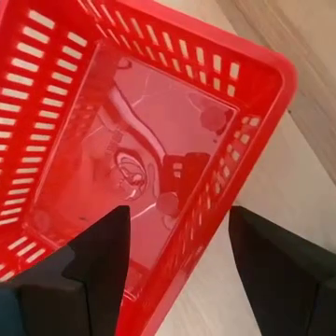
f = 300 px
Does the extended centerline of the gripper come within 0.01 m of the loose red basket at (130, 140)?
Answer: No.
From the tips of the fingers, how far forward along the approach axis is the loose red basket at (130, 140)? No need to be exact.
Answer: 0.07 m.
